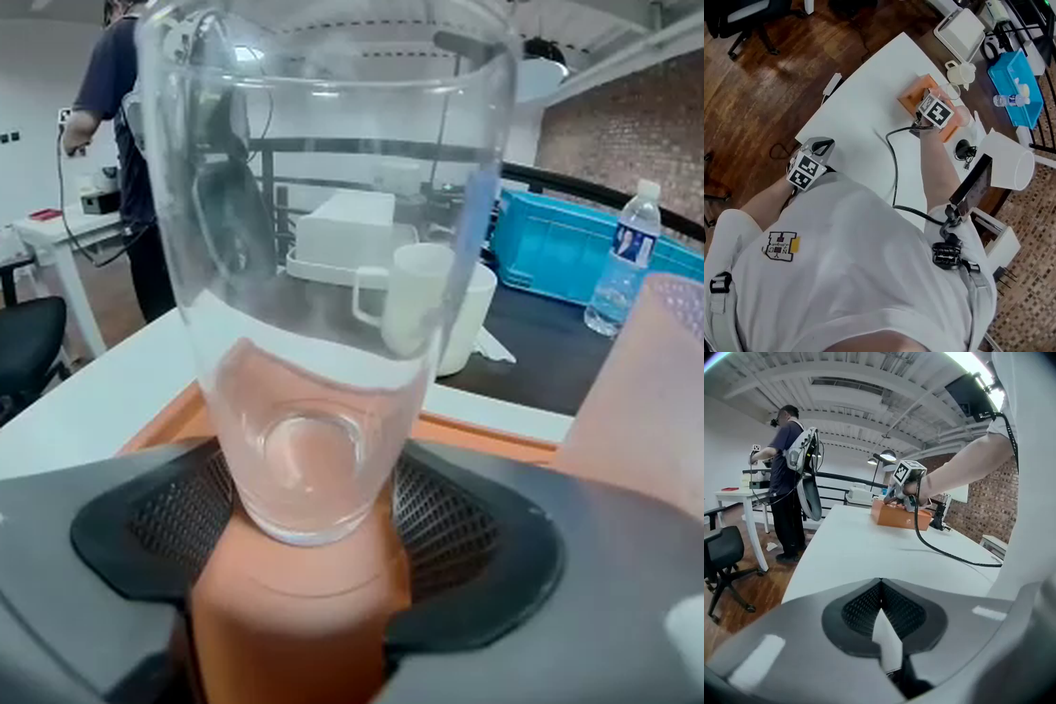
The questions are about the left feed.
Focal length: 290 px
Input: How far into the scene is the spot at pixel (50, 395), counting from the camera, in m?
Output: It's 0.177 m away.
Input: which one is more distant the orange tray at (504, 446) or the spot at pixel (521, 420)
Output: The spot at pixel (521, 420).
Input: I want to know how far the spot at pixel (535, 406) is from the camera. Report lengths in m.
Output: Somewhere near 0.257 m.
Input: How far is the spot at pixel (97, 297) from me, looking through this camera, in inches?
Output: It's about 64.7 in away.
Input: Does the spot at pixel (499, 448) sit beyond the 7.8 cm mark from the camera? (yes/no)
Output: yes
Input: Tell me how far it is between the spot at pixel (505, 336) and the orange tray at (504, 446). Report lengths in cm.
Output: approx 25.6 cm
